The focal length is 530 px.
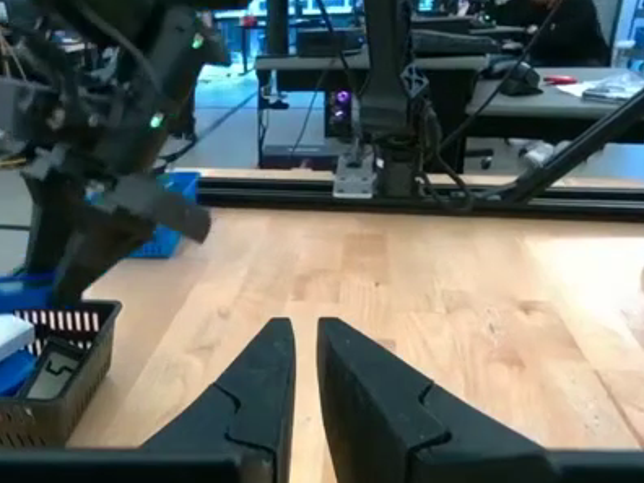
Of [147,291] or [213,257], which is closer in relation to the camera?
[147,291]

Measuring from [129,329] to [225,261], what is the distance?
0.481ft

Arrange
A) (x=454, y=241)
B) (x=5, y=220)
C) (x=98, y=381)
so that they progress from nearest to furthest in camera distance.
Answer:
(x=98, y=381) < (x=454, y=241) < (x=5, y=220)

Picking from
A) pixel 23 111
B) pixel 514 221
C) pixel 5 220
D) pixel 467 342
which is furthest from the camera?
pixel 5 220

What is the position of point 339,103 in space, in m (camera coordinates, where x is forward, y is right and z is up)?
(1.085, 0.031, 0.280)

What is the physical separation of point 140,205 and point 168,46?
0.114 m

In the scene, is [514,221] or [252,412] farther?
[514,221]

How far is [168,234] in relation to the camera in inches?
21.59

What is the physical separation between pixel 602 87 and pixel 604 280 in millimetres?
665

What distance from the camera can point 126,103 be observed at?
315 millimetres

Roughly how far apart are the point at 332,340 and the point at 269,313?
1.243 feet

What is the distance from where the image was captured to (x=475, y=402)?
371 mm

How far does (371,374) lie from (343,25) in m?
1.107

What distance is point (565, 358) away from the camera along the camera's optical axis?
42.0 centimetres

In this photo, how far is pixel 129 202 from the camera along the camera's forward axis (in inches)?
10.94

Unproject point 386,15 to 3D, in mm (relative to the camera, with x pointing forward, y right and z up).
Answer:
(578, 67, 243)

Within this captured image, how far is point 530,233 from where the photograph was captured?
2.090ft

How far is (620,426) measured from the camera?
14.02 inches

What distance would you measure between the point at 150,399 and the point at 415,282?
0.277m

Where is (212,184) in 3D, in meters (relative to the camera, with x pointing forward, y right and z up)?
(0.732, -0.156, 0.080)

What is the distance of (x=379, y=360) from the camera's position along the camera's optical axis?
85 millimetres

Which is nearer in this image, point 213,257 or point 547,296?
point 547,296

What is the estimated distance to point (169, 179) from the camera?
60.2 centimetres
